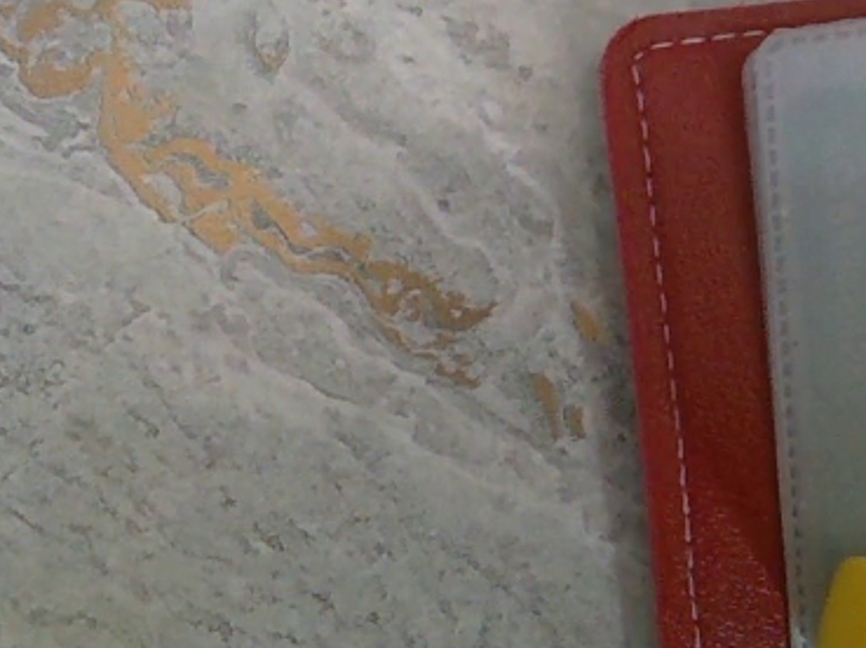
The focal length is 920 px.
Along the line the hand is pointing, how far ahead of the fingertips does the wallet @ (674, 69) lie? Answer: Estimated 2.7 centimeters.
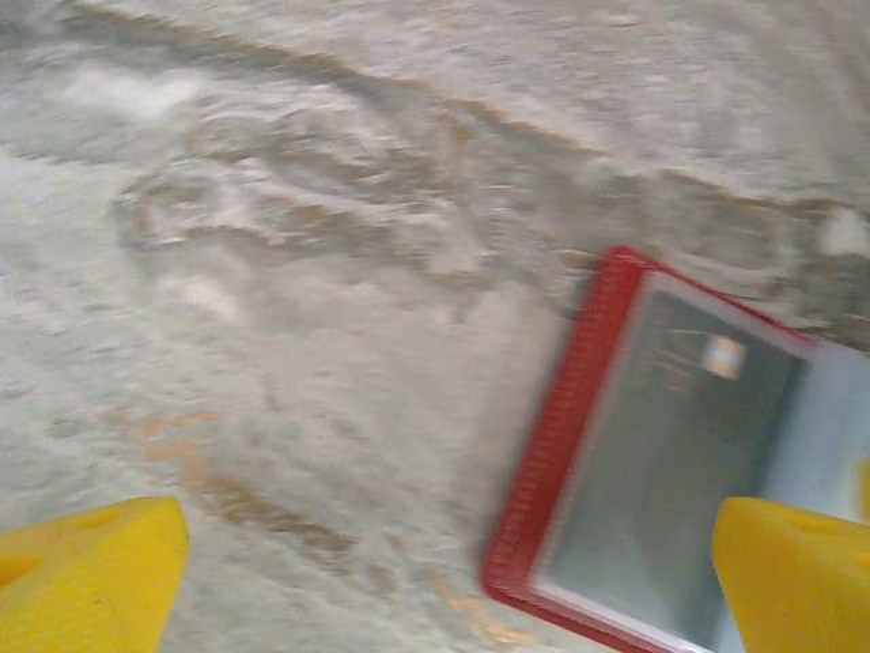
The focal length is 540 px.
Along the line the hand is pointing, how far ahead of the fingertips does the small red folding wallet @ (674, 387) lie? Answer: Estimated 6.2 centimeters.
